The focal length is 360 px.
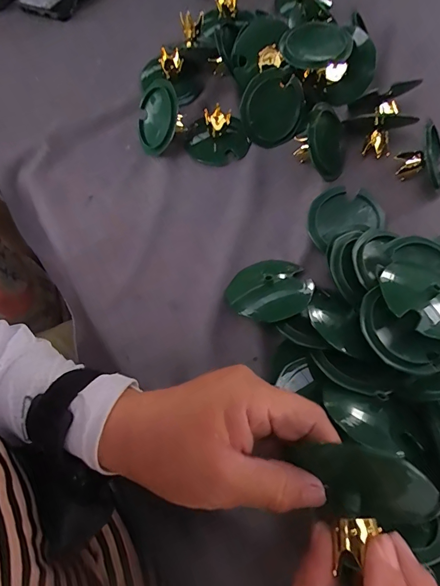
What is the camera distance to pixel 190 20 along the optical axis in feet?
1.400

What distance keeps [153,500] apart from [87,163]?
35.8 centimetres

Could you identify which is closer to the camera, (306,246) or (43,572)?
(43,572)

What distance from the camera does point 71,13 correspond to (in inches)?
21.47

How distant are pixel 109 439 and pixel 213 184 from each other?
0.930ft

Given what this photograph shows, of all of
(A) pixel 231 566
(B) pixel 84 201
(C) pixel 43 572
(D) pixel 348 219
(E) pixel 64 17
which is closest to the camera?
(C) pixel 43 572

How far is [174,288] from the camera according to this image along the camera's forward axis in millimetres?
351

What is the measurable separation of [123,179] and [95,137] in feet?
0.273

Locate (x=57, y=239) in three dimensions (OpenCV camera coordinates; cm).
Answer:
(-17.4, -5.8, 39.0)

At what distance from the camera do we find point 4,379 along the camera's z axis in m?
0.232

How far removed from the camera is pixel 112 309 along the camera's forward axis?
34.6 cm

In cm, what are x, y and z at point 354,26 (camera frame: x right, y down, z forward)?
(15.6, -30.9, 42.2)

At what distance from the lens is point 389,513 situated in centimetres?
20.3

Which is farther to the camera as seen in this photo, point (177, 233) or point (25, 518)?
point (177, 233)

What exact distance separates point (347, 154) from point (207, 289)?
225 mm

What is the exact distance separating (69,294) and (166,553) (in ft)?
0.843

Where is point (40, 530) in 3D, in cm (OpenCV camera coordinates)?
(-10.4, 13.9, 21.2)

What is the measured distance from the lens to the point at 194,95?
47.5cm

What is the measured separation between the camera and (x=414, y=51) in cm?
47.1

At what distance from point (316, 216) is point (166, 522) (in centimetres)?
30.1

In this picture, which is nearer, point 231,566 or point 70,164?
point 231,566

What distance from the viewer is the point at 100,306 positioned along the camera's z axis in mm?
344

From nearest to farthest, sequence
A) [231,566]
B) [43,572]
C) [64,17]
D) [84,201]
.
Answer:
[43,572] → [231,566] → [84,201] → [64,17]
